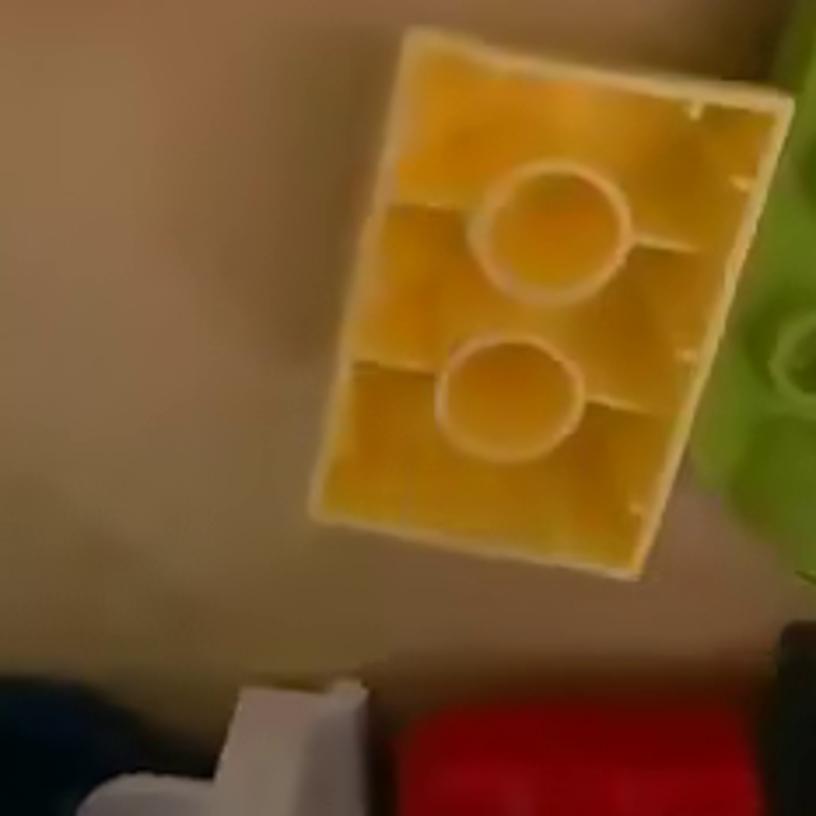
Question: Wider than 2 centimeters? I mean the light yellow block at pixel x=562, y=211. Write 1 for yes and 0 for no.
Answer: 1

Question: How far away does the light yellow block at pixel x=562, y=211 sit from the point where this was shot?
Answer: 11.9 centimeters

